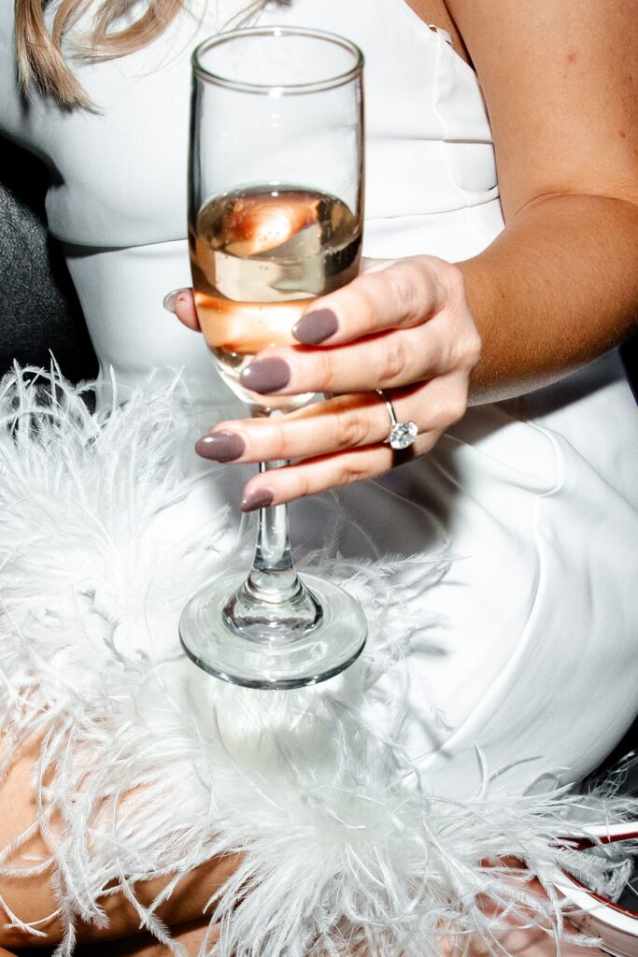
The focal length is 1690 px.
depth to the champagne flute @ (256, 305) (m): 0.45
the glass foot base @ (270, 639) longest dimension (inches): 2
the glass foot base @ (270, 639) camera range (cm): 53
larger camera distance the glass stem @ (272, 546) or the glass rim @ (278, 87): glass stem
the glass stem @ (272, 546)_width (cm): 1
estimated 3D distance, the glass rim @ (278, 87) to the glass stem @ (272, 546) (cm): 15
